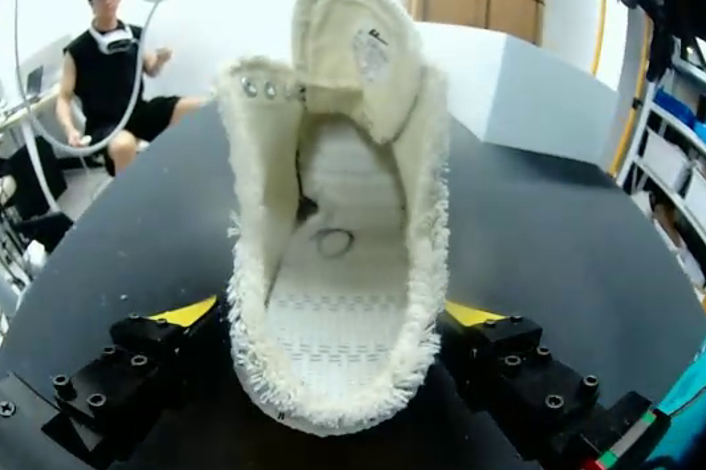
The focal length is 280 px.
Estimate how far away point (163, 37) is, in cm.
122.5
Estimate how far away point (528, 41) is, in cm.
105.0
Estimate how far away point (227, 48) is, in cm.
130.0
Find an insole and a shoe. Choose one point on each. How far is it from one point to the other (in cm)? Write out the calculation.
Insole: at (337, 302), depth ≈ 11.7 cm
Shoe: at (323, 250), depth ≈ 14.3 cm
Offset in the image plane ≈ 2.0 cm
Depth offset = 14.3 − 11.7 = 2.6 cm
Total distance = √(offset in the image plane² + depth offset²) = √(2.0² + 2.6²) = 3.3 cm
